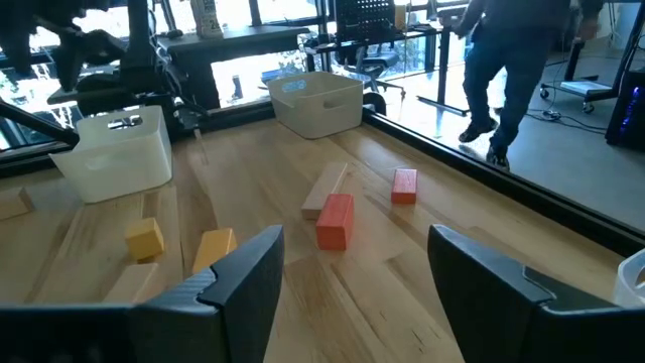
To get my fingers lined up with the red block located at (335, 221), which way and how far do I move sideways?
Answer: left 0.5 centimeters
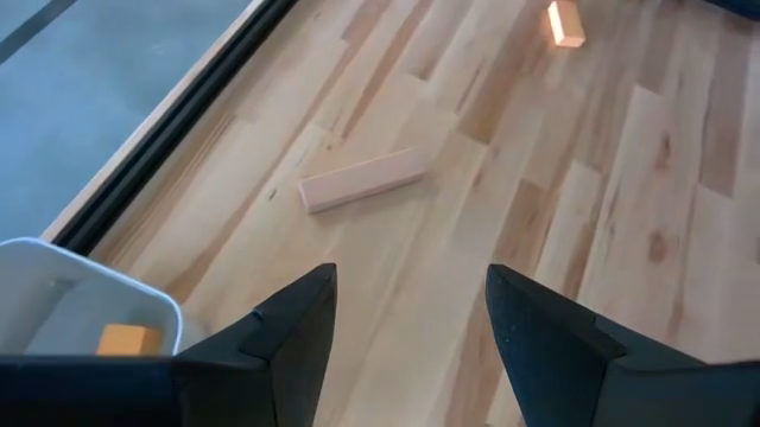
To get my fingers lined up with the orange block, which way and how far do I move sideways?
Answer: left 19.9 centimeters
